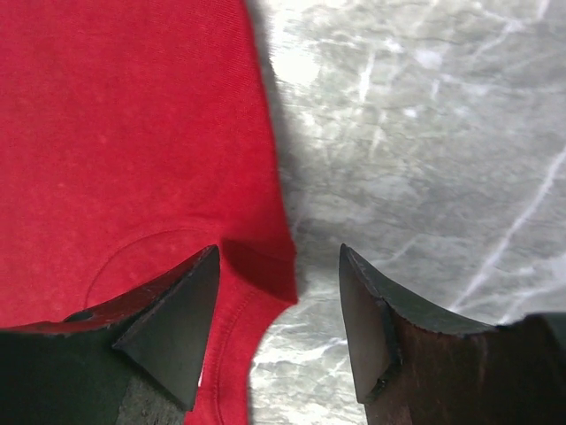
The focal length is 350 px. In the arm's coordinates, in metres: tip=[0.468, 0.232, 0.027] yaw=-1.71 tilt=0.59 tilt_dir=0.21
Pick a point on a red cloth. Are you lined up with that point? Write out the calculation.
Red cloth: pixel (140, 161)
Going straight down, the gripper lands at: (281, 247)
Gap right in the picture ≈ -0.066 m
Gap up in the picture ≈ 0.036 m
Picture right, in the arm's axes = (cos(yaw), sin(yaw)) = (cos(-1.71), sin(-1.71)) = (-0.139, -0.990)
Picture up, in the arm's axes = (-sin(yaw), cos(yaw)) = (0.990, -0.139)
Move = gap right · picture right + gap up · picture up = -0.066 · (-0.139, -0.990) + 0.036 · (0.990, -0.139) = (0.045, 0.060) m
New position = tip + move = (0.468, 0.232) + (0.045, 0.060) = (0.513, 0.292) m
Length of the move = √(0.045² + 0.060²) = 0.075 m
Lined up (within 0.02 m)? 0.075 ≥ 0.02, so no
